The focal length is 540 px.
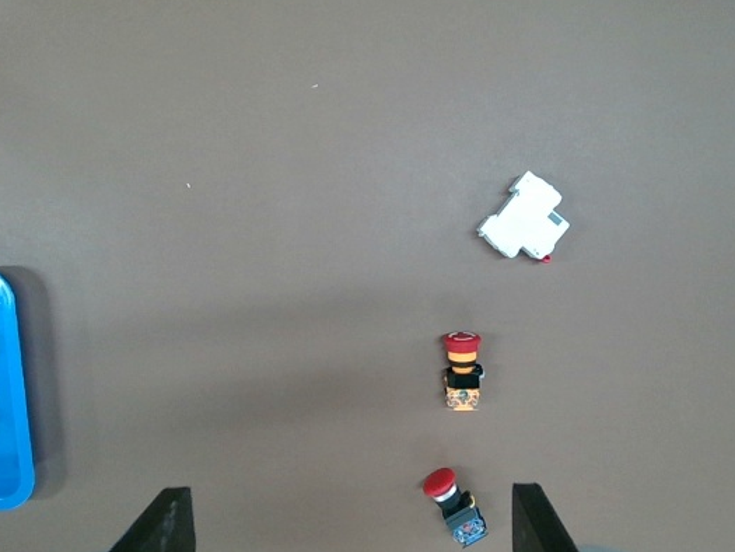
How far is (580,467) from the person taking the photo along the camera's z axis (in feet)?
1.870

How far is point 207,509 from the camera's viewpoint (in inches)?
23.84

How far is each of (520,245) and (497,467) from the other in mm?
243

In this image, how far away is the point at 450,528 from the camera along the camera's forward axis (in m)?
0.558

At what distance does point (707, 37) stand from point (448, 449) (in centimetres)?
49.5

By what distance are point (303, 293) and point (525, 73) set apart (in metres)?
0.320

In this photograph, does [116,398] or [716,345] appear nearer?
[716,345]

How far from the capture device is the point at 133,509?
612 millimetres

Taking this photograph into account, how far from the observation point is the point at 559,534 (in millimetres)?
116

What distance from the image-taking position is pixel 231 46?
1.856 feet

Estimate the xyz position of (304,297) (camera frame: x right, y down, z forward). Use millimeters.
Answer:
(-66, 23, 579)

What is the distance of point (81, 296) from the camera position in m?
0.598

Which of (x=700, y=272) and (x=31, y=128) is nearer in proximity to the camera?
(x=700, y=272)

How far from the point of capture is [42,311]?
0.603m

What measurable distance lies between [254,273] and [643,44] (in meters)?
0.459

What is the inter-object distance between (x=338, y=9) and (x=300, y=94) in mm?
92

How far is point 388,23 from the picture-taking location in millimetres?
552

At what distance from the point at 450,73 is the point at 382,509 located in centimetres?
46.9

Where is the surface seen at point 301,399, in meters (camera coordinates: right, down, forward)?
(-0.071, 0.135, 0.588)

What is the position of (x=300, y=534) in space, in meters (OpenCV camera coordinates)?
(-0.075, 0.291, 0.600)
